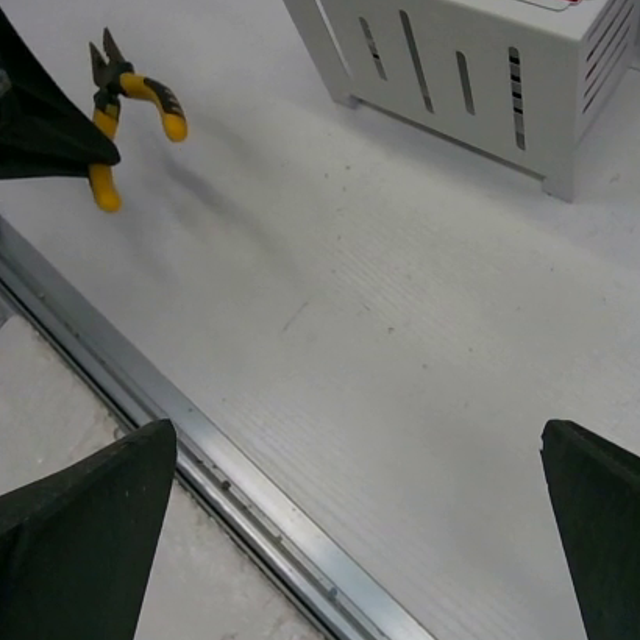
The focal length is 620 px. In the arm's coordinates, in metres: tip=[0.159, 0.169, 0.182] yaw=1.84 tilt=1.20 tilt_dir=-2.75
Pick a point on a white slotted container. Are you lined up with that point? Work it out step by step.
White slotted container: pixel (506, 69)
Spot straight below the gripper: (466, 501)
Offset right in the image: about 0.045 m
Offset up in the image: about 0.188 m
Image right, in the arm's axes = (cos(yaw), sin(yaw)) = (cos(1.84), sin(1.84)) = (-0.266, 0.964)
Image up, in the arm's axes = (-sin(yaw), cos(yaw)) = (-0.964, -0.266)
Move = offset right * image right + offset up * image up = 0.045 * (-0.266, 0.964) + 0.188 * (-0.964, -0.266) = (-0.193, -0.007) m
Goal = tip + move = (0.159, 0.169) + (-0.193, -0.007) = (-0.034, 0.162) m
Distance to move = sqrt((-0.193)^2 + (-0.007)^2) = 0.193 m
Lined up (within 0.02 m)? 0.193 >= 0.02, so no
